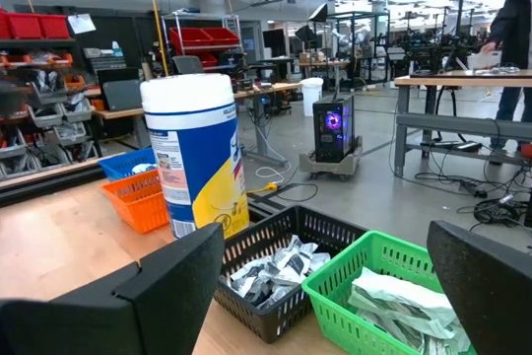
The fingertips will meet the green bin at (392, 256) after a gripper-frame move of 8.7 centimetres right, 12.8 centimetres down and 17.3 centimetres forward.
